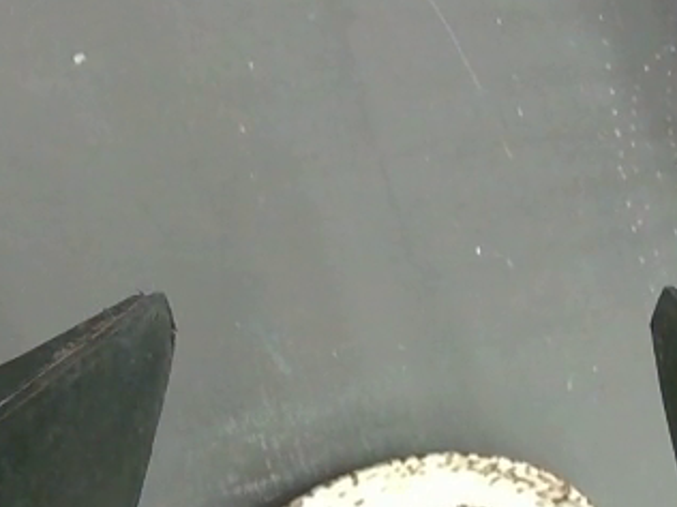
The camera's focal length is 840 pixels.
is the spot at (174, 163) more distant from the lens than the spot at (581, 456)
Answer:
No
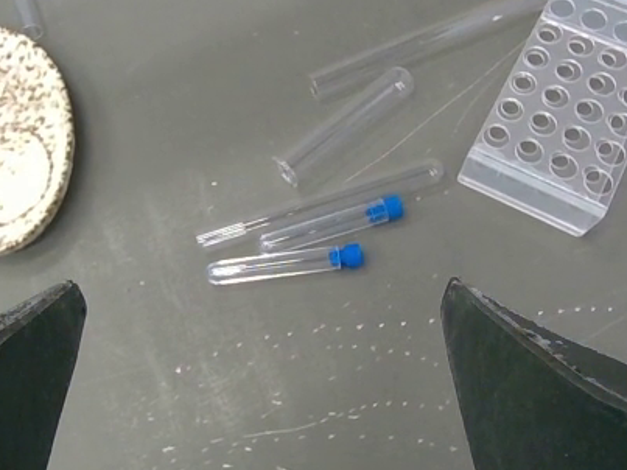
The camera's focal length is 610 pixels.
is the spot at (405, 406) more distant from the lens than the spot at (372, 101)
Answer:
No
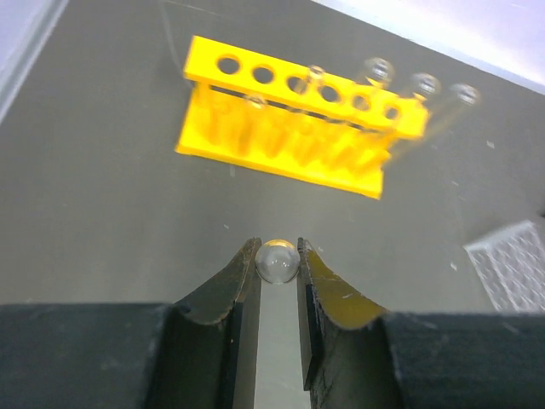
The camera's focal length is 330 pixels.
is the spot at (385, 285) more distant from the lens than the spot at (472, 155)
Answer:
No
